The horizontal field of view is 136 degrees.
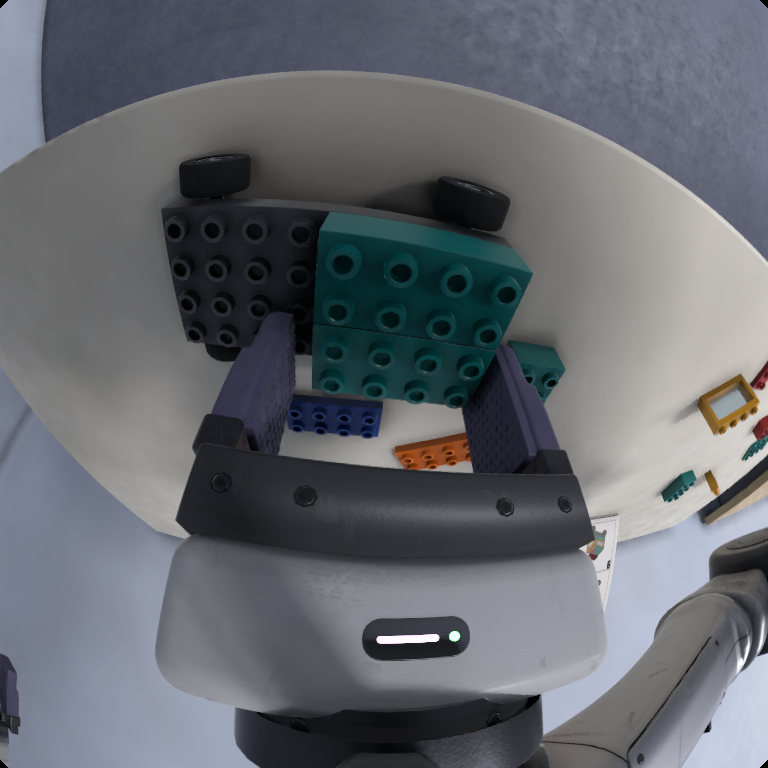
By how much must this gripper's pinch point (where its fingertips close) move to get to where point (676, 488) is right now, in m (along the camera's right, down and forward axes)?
(0.453, 0.171, 0.207)

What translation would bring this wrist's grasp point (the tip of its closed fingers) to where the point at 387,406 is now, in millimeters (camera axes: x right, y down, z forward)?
(1, 23, 80)

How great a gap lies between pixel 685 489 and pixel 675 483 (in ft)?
0.08

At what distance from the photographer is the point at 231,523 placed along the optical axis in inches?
2.08

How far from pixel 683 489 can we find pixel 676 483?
0.076 ft

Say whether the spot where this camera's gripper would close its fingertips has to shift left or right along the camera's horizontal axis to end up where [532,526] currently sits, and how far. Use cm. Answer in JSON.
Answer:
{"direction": "right", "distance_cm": 3.2}

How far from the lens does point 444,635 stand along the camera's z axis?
0.04 meters

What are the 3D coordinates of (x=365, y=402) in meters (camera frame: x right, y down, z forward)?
(-0.012, 0.012, 0.205)

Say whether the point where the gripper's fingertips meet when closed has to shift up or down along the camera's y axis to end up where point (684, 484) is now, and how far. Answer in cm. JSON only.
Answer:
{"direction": "down", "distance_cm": 15.9}

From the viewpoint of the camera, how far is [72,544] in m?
0.45

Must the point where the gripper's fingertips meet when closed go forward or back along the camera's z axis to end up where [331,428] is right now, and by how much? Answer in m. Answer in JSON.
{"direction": "forward", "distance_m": 0.087}

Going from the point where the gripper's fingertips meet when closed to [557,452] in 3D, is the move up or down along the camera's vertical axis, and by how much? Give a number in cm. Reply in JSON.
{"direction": "down", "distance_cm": 2.9}

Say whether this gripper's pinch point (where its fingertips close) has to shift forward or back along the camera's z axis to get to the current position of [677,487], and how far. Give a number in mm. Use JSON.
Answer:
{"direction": "forward", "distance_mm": 205}

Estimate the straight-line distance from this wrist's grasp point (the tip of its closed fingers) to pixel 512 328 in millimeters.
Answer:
78

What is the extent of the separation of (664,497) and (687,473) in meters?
0.06

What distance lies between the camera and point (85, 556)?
1.460 ft

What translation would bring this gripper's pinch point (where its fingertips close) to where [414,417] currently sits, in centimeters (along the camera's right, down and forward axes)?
(1.9, 3.1, 8.8)

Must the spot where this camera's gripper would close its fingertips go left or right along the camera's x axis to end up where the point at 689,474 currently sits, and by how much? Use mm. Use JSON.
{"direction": "right", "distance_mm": 469}

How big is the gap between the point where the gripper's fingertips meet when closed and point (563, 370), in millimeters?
101

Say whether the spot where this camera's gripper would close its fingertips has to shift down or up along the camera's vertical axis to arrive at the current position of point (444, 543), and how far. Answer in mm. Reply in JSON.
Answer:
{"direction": "down", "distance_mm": 40}
